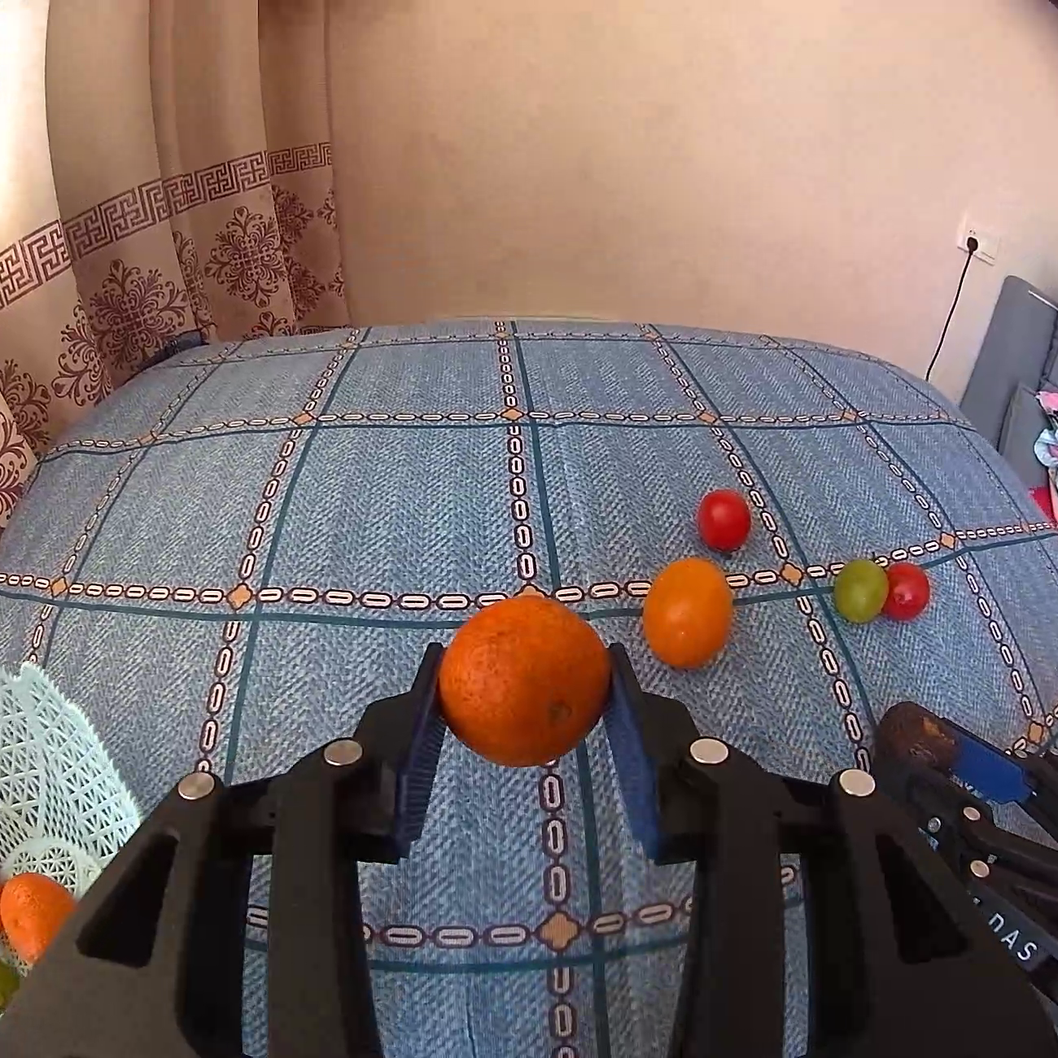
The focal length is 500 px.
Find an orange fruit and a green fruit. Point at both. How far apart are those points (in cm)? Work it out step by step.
Orange fruit: at (525, 674), depth ~ 9.5 cm
Green fruit: at (859, 585), depth ~ 18.6 cm
Difference in the image plane ~ 14.9 cm
Depth difference = 18.6 - 9.5 = 9.1 cm
Straight-line distance = sqrt(difference in the image plane**2 + depth difference**2) = sqrt(14.9**2 + 9.1**2) = 17.5 cm
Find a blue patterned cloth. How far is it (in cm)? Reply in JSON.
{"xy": [244, 548], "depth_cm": 20.9}
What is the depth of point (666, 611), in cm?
17.1
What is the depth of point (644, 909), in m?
0.121
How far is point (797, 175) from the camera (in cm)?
71.0
